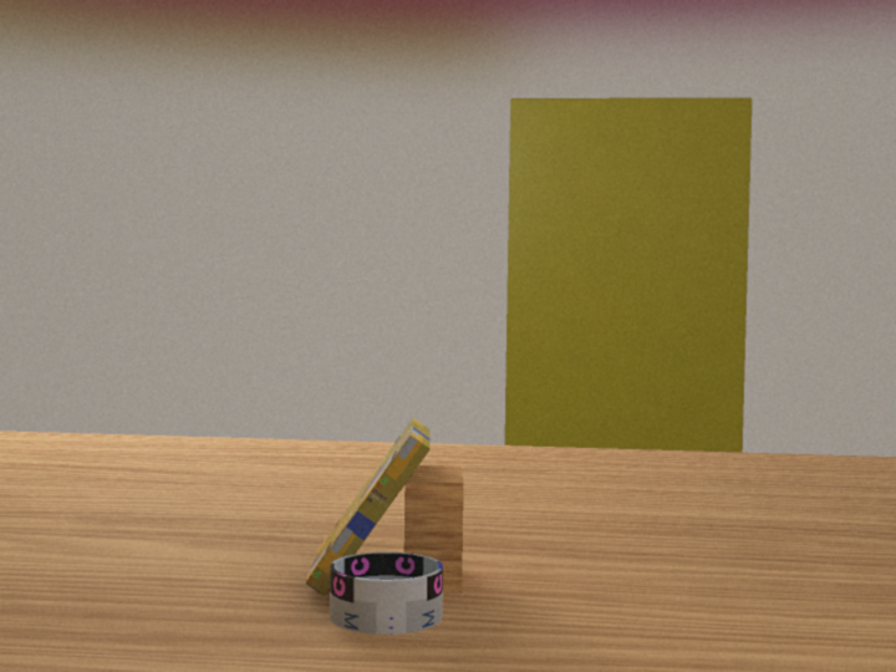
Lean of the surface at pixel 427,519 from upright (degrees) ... 0°
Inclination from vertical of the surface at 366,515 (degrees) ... 0°
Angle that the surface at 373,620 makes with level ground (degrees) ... 90°
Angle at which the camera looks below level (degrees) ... 3°
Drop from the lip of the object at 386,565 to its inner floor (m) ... 0.02 m
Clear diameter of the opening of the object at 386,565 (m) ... 0.05 m
